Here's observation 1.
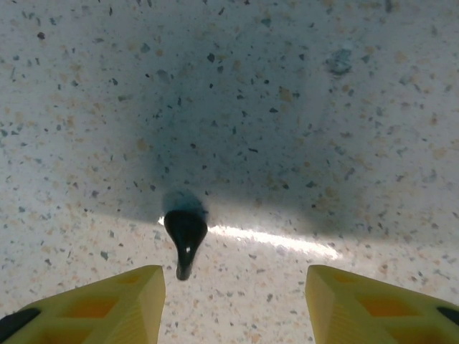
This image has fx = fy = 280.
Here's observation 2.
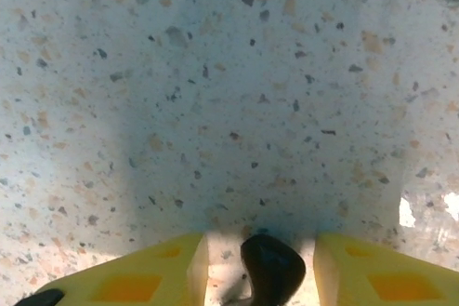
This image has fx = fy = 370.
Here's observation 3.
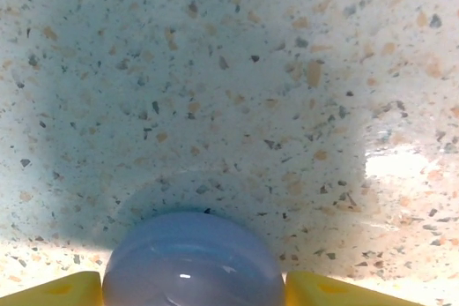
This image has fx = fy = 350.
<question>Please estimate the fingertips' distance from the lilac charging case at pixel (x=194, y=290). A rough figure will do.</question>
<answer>10 millimeters</answer>
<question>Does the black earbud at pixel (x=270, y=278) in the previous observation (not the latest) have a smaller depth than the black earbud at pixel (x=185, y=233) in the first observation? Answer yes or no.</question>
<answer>Yes</answer>
